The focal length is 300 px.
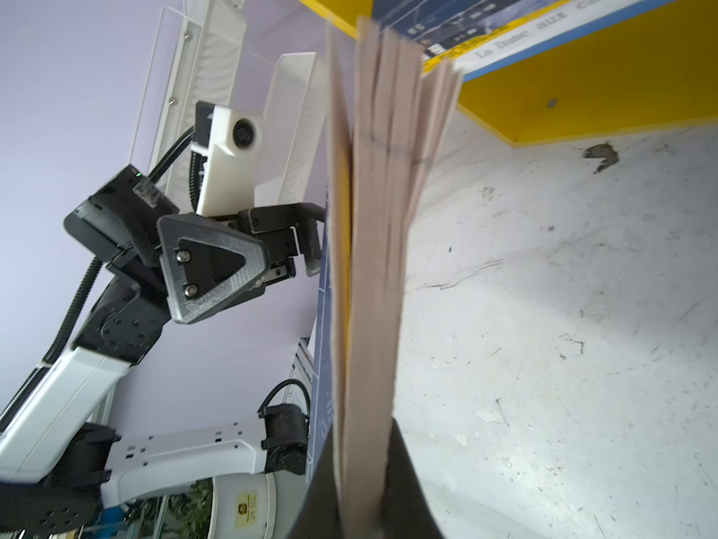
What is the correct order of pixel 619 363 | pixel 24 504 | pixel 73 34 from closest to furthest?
pixel 619 363 → pixel 24 504 → pixel 73 34

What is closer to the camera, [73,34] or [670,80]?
[670,80]

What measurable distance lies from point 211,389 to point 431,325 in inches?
22.99

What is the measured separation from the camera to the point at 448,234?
424 millimetres

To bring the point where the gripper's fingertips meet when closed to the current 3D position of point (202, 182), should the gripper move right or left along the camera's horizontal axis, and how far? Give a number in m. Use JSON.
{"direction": "left", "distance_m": 0.122}

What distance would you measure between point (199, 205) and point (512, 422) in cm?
34.3

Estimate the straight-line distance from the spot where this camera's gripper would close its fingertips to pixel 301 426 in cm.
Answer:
42.3

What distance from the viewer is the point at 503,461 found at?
305mm

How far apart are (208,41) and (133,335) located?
427mm

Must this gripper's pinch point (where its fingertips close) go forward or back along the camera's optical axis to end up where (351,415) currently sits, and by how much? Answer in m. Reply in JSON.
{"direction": "back", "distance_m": 0.034}

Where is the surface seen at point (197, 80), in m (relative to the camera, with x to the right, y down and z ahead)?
(-0.252, -0.277, 0.467)

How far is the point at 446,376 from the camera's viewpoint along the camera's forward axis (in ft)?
1.255

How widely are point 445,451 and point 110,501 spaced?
0.405 metres

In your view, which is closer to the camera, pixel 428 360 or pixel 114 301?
pixel 114 301

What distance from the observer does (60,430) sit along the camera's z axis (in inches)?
12.46

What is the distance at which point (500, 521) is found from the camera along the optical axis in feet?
0.972

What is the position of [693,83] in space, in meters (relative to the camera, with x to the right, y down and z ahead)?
(0.250, -0.130, 0.221)

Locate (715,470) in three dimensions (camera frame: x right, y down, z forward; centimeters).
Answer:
(22.4, 11.8, 19.2)

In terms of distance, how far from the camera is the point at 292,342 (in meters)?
0.821

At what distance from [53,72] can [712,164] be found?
0.840 metres

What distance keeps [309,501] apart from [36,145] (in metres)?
0.732

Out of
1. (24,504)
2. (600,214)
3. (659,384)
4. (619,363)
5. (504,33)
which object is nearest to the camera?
(504,33)

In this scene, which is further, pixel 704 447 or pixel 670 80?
pixel 670 80

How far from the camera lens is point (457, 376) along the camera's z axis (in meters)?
0.370

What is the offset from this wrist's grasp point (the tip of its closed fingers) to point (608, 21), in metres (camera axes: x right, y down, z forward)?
(0.140, -0.178, 0.069)

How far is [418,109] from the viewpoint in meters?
0.060

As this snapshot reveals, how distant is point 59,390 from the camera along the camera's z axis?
0.979ft
